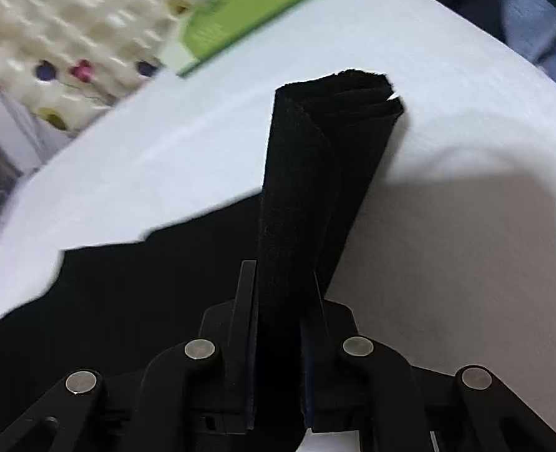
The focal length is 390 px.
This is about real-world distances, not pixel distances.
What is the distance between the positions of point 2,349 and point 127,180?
22.1 centimetres

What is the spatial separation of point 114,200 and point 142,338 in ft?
0.638

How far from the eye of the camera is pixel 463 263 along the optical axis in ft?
0.481

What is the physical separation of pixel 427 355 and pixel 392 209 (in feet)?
0.246

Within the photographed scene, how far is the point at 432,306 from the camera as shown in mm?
146

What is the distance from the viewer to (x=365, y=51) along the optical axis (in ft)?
0.880

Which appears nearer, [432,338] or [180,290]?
[432,338]

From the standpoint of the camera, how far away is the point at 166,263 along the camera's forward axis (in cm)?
24.6

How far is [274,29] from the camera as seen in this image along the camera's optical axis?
39.0cm

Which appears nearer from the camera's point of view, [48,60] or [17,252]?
[17,252]

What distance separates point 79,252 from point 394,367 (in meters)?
0.321

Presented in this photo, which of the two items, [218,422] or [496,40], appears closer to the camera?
[218,422]

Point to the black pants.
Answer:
[319, 207]

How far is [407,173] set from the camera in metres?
0.188

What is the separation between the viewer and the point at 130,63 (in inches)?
22.55

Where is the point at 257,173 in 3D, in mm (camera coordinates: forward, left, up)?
(257, 14, 35)

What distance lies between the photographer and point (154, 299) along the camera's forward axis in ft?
0.762

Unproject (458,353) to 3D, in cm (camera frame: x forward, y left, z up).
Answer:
(12.9, -6.8, -5.0)
